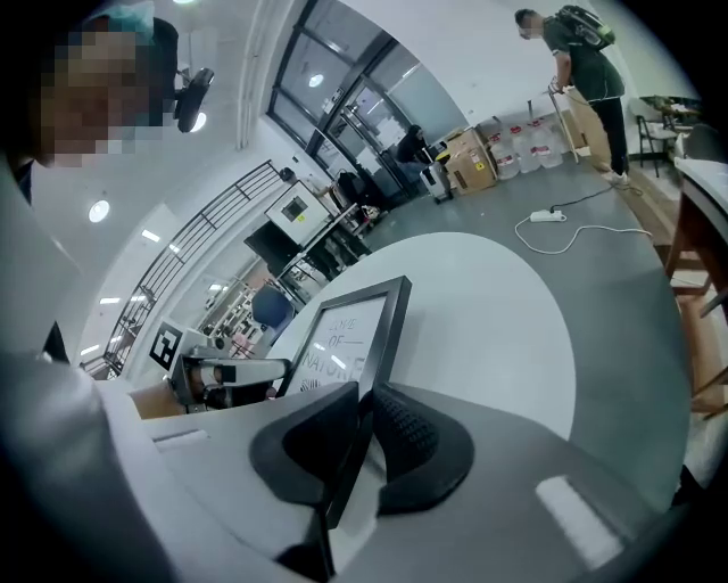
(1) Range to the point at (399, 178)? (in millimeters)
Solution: ~3255 mm
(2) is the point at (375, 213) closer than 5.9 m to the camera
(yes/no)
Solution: Yes
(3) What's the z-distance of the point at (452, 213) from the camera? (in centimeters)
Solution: ~180.8 cm
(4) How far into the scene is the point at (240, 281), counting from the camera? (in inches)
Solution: ~173.0 in
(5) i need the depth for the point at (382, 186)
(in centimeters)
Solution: ~364.4 cm
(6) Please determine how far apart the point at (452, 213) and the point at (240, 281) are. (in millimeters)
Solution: ~5333 mm
